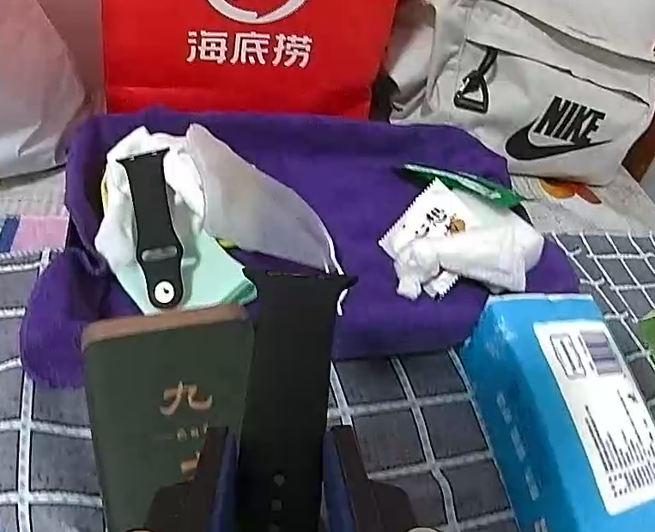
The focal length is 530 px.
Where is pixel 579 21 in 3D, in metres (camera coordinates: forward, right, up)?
(0.469, 0.269, 0.261)

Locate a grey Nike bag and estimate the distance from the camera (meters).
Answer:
(536, 99), 0.456 meters

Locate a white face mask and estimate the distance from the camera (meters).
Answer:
(252, 211), 0.297 meters

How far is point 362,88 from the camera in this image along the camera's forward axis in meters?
0.433

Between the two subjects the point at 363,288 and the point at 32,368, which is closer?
the point at 32,368

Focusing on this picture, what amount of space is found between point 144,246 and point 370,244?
0.162 m

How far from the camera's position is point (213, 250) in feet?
1.052

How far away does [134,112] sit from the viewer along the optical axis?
0.377 metres

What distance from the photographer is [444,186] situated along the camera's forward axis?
1.210 feet

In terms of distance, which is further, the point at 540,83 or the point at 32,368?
the point at 540,83

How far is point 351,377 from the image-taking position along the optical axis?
0.298 m

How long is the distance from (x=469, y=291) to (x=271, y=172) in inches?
6.95

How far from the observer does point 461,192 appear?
38.5 cm

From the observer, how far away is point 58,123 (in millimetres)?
355

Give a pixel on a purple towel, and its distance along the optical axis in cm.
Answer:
(355, 177), 43.2 cm

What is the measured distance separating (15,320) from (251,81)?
25.4cm

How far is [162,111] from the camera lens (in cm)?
38.3

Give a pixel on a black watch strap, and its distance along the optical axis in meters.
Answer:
(282, 400), 0.127 meters

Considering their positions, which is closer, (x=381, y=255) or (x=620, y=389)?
(x=620, y=389)

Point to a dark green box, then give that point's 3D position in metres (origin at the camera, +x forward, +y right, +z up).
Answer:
(166,400), at (0.197, -0.063, -0.053)

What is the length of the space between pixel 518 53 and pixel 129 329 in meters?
0.406

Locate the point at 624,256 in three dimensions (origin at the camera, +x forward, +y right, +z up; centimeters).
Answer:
(47.1, 29.9, 1.5)

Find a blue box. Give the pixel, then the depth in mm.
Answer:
[570,434], 235 mm
